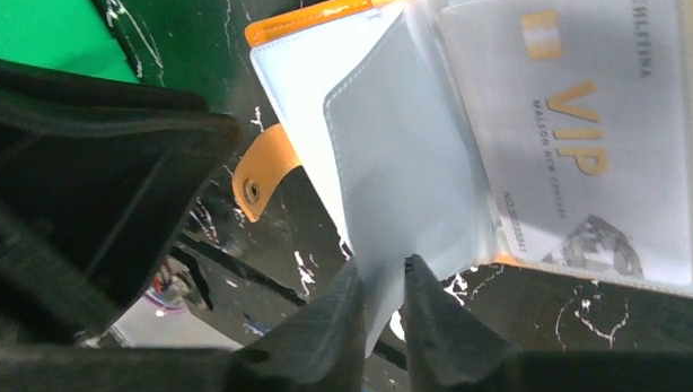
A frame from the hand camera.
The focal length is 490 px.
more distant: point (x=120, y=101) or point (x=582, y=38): Point (x=120, y=101)
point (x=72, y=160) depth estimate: 14 cm
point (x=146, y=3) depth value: 22 cm
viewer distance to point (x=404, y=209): 13 cm
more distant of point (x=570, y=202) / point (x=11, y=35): Point (x=11, y=35)
